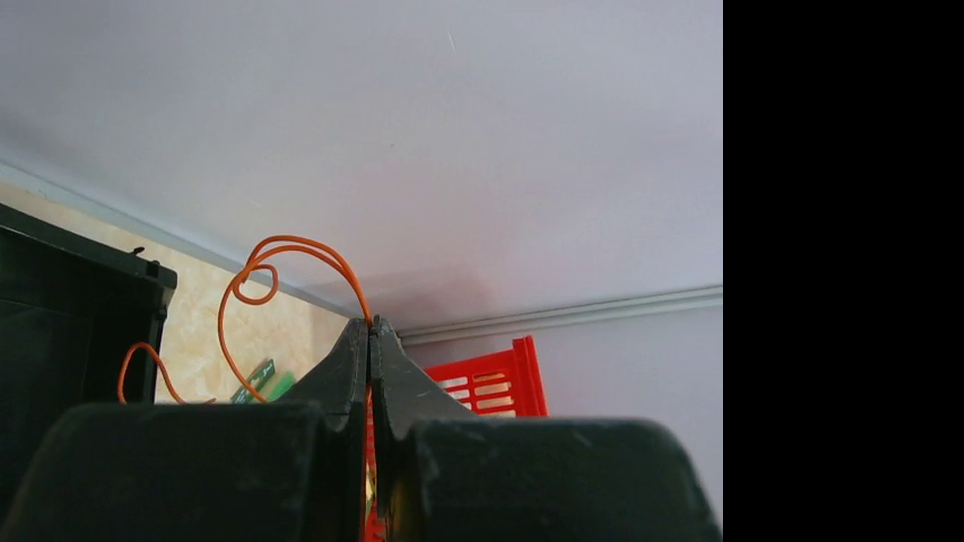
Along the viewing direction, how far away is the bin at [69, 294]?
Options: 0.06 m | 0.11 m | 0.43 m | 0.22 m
0.22 m
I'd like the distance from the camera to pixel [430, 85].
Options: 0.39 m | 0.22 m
0.22 m
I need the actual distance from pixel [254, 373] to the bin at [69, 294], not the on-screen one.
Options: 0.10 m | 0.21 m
0.21 m
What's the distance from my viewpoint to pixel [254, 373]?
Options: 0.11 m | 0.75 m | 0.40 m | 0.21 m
0.40 m
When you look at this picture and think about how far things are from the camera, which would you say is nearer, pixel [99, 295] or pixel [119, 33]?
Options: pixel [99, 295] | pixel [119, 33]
pixel [119, 33]
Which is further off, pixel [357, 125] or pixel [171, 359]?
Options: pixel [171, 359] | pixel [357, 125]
pixel [171, 359]
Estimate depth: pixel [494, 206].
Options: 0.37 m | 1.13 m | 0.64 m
0.37 m
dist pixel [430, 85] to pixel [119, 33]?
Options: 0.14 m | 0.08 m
0.14 m
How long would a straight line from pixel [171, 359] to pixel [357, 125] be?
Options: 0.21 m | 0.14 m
0.21 m
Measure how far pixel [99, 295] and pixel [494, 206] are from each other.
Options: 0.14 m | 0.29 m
0.29 m
